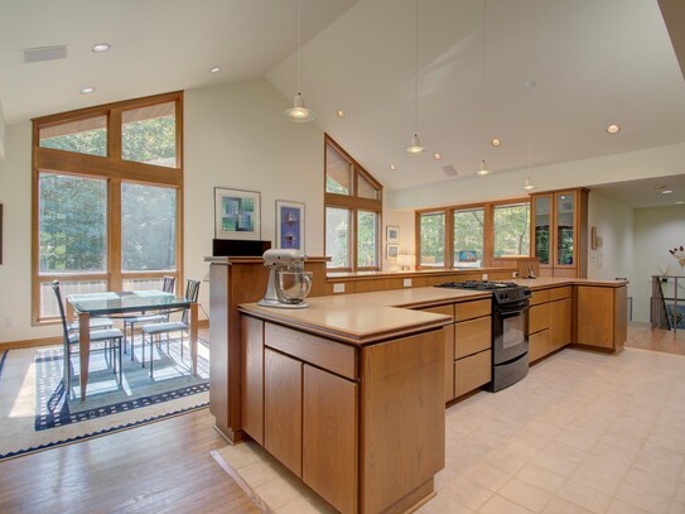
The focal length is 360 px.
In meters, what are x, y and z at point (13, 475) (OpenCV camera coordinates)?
(-1.83, 1.21, 1.97)

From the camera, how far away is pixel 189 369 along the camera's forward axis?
388cm

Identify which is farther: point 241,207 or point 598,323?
point 241,207

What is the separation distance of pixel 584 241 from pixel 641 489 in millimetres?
5443

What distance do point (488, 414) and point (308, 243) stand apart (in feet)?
16.7

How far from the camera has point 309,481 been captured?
1.75 m

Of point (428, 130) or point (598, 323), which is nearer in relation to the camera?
point (598, 323)

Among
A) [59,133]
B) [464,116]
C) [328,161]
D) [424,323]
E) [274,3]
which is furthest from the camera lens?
[328,161]

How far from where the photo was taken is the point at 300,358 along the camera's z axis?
1.80m

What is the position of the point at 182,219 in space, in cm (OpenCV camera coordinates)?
(-260, -61, 581)

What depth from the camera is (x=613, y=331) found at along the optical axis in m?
4.49

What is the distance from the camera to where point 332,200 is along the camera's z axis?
316 inches

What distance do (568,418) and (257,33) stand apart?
17.0 feet

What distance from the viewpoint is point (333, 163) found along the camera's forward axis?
26.8 ft

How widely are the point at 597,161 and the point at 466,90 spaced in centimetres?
254

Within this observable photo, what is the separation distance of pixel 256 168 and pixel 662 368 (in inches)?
249

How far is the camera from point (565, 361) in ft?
14.0

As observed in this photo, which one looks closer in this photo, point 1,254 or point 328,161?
point 1,254

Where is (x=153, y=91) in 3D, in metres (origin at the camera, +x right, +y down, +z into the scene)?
(-2.82, -2.46, 5.35)

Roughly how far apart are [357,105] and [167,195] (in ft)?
11.9

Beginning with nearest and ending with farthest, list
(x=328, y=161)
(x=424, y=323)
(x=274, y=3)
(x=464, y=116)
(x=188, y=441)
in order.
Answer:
(x=424, y=323), (x=188, y=441), (x=274, y=3), (x=464, y=116), (x=328, y=161)

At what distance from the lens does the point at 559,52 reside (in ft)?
14.6

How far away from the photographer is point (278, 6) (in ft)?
13.3
